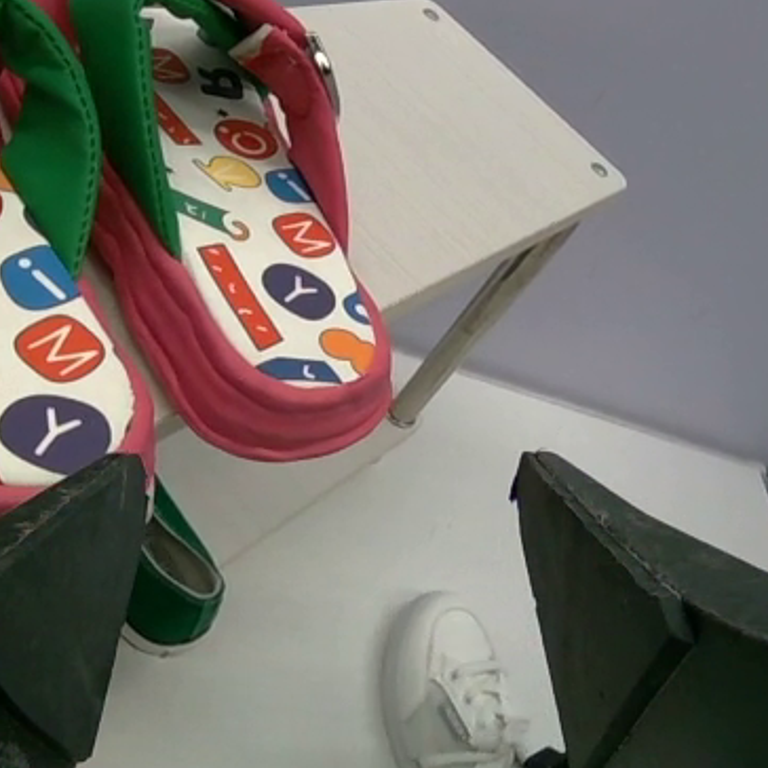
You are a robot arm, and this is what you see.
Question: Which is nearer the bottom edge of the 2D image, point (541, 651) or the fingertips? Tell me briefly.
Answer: Point (541, 651) is closer to the bottom edge than the fingertips.

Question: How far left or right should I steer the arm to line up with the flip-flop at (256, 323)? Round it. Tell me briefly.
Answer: About 0.03m to the left, I think.

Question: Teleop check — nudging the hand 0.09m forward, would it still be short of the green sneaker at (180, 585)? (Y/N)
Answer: Y

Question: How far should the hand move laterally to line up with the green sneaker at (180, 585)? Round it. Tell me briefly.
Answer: Just about 0.09m to the left.

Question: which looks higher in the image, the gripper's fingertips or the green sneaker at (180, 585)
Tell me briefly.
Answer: In the image, the gripper's fingertips appear higher than the green sneaker at (180, 585).

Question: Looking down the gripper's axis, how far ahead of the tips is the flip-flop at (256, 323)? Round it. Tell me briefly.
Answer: The flip-flop at (256, 323) is 0.09m ahead.

